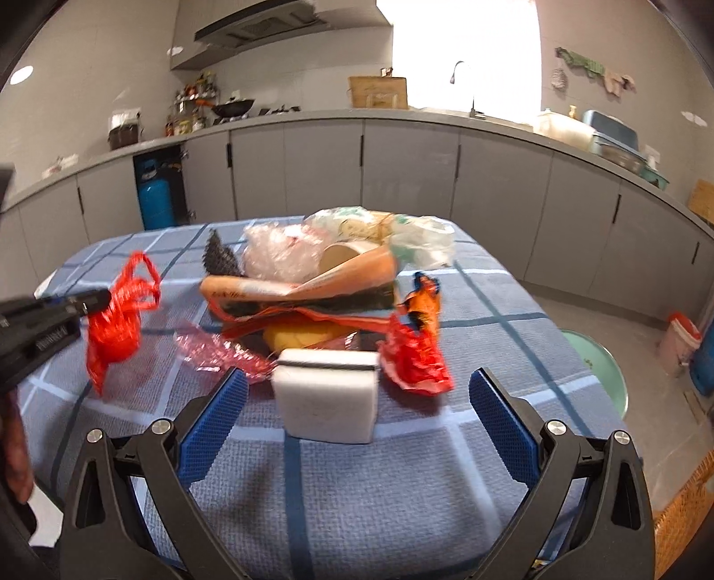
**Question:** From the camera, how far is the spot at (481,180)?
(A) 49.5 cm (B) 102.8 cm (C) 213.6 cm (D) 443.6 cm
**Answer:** (B)

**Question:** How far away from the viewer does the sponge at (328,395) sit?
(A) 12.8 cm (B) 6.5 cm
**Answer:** (A)

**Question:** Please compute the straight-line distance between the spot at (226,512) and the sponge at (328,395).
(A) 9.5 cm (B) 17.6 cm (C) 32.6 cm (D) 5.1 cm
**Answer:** (A)

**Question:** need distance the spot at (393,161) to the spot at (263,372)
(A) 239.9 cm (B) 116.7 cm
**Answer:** (B)

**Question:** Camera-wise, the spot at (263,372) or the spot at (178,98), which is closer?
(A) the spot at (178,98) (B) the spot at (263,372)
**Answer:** (B)

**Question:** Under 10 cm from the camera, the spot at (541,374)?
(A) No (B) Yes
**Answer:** (A)

